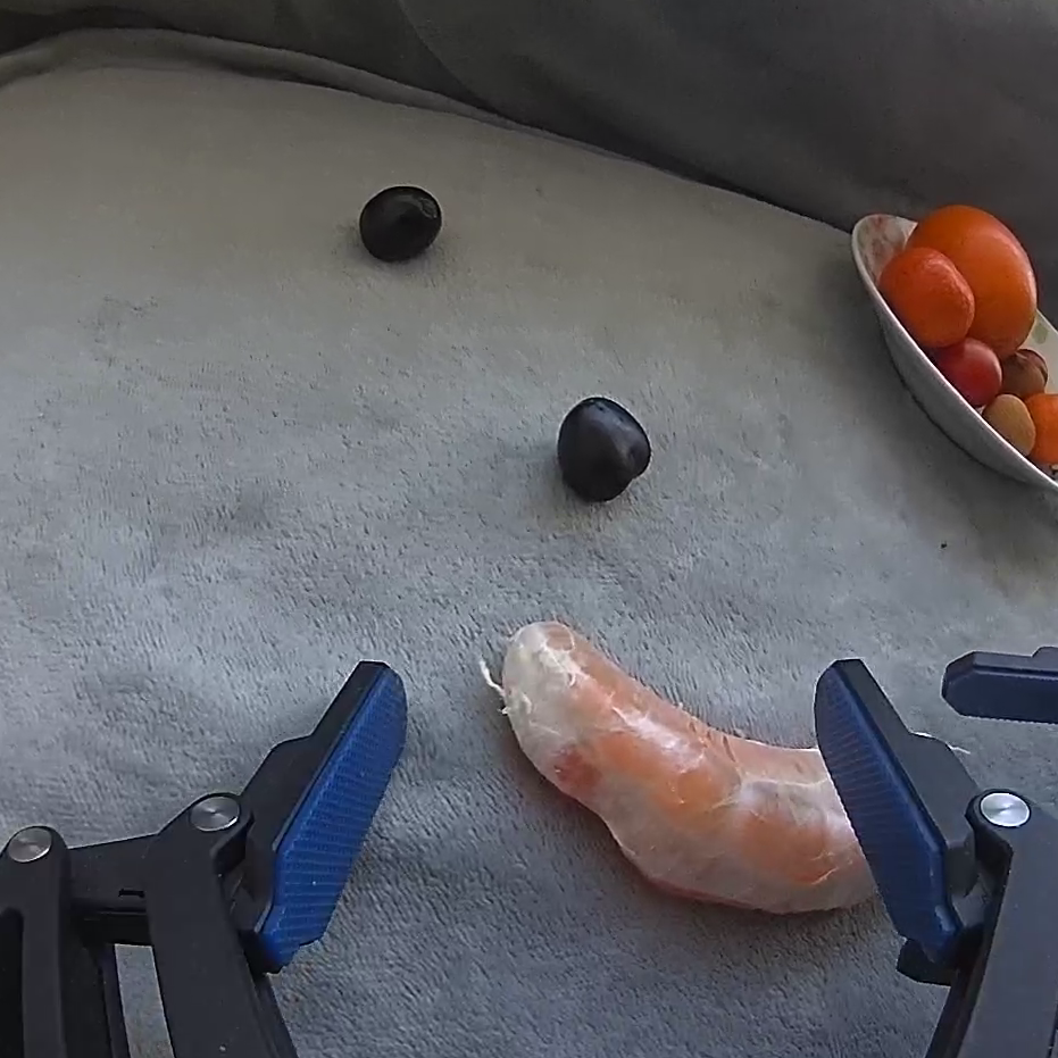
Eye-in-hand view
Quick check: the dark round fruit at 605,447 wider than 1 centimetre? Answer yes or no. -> yes
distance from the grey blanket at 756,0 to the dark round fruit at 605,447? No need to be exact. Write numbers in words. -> twenty-one centimetres
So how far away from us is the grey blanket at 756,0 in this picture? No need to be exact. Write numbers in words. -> twenty-three centimetres
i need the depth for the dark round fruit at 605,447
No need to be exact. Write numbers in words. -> sixteen centimetres
